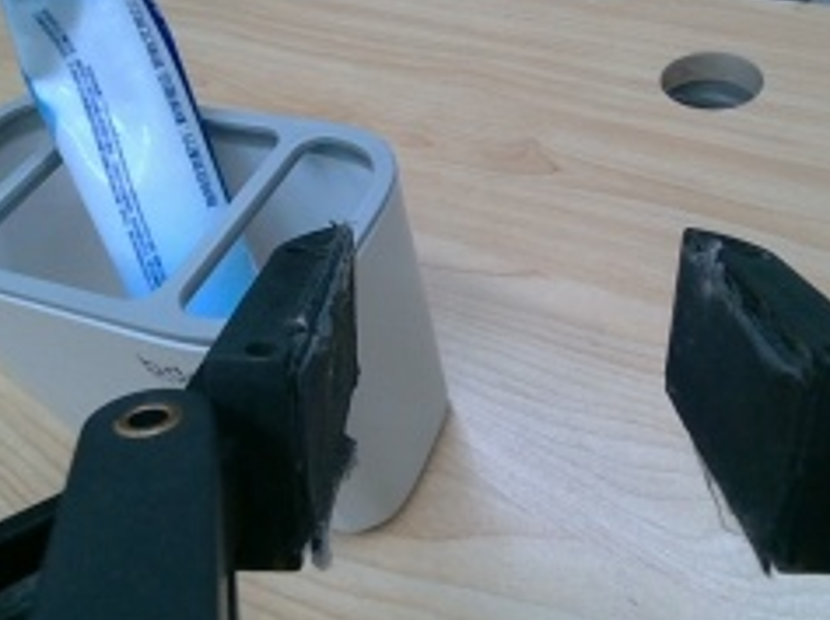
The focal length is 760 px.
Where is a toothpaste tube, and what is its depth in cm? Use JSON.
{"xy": [92, 40], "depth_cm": 20.4}
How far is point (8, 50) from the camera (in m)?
0.523
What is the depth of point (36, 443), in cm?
29.5
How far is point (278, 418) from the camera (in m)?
0.073
